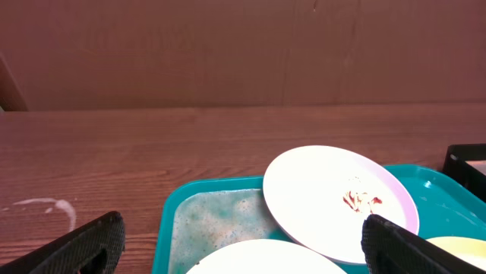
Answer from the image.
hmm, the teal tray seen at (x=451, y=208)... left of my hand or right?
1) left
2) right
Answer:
2
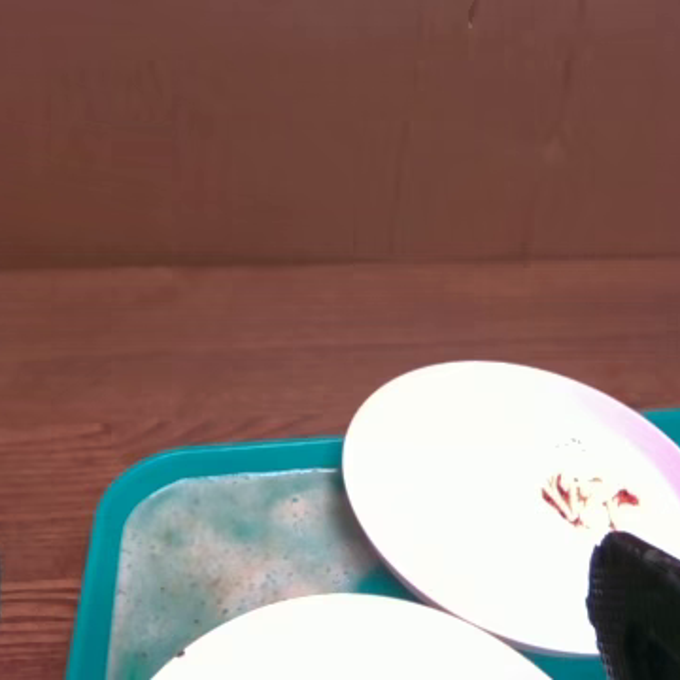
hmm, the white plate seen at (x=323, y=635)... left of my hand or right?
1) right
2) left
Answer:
1
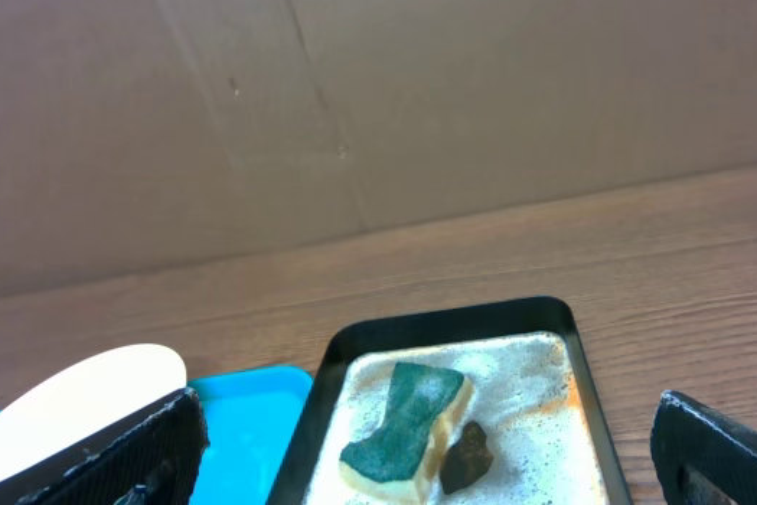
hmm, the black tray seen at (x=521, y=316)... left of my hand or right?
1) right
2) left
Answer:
1
